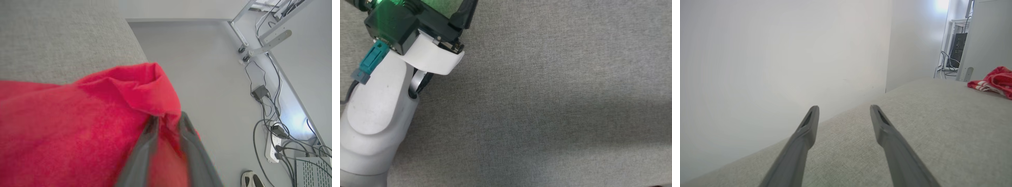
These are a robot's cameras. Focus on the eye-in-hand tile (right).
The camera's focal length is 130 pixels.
Query: How far into the scene is point (901,176), counting from the camera?
Result: Close to 58 millimeters.
Query: How far into the scene is point (914,162), counting from the camera?
Result: Close to 58 millimeters.
Query: How far into the scene is point (812,129), counting from the camera?
Result: Close to 81 millimeters.
Query: How far into the scene is point (793,157), counting from the camera?
Result: Close to 64 millimeters.
Query: How far into the scene is point (812,119), counting from the camera?
Result: Close to 87 millimeters.
